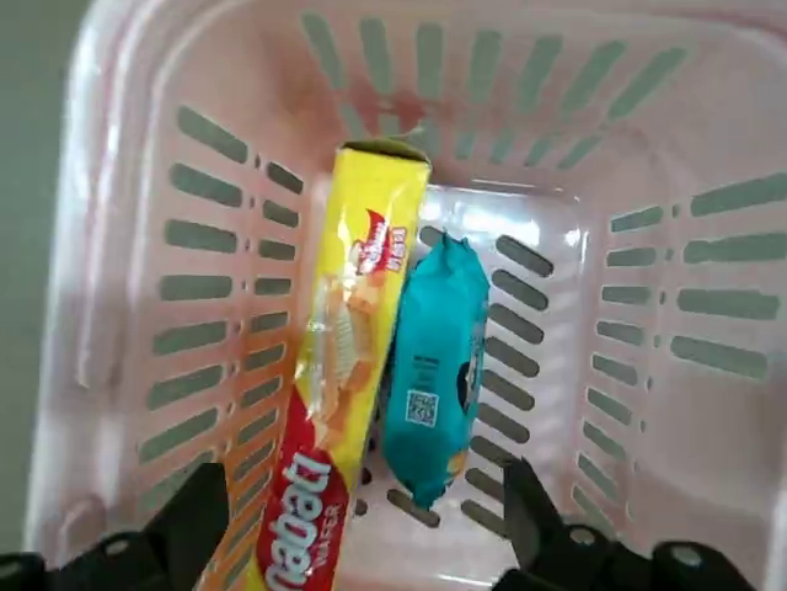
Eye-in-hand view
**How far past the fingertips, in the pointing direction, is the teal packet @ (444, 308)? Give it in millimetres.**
around 59 millimetres

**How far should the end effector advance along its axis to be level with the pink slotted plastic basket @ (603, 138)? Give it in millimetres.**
around 45 millimetres

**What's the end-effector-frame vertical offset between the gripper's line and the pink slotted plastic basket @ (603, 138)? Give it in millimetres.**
up 113 millimetres

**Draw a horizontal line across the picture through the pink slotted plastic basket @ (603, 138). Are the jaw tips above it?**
no

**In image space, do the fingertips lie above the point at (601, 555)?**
yes

